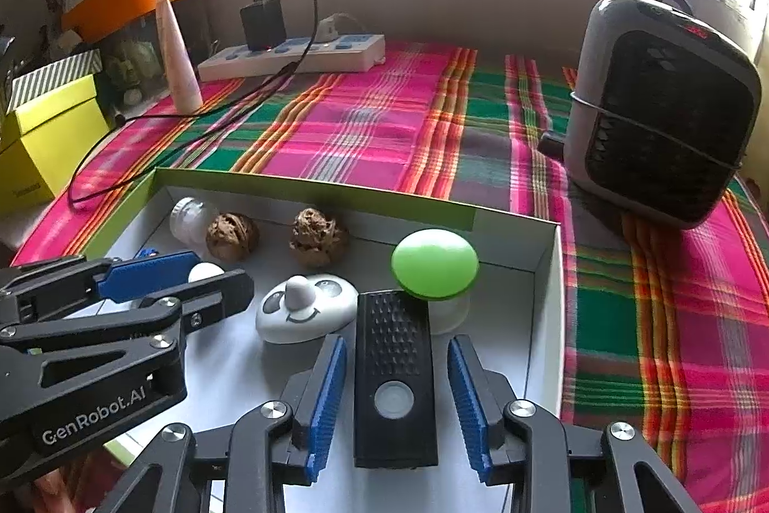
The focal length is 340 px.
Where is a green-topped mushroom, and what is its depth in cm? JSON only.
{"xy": [434, 264], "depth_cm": 12.7}
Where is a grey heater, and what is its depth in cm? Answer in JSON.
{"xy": [662, 114], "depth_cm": 12.5}
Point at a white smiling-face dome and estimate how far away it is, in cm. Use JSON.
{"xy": [307, 308], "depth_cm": 12.7}
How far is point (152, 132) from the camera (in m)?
0.29
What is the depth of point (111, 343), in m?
0.07
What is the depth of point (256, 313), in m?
0.14
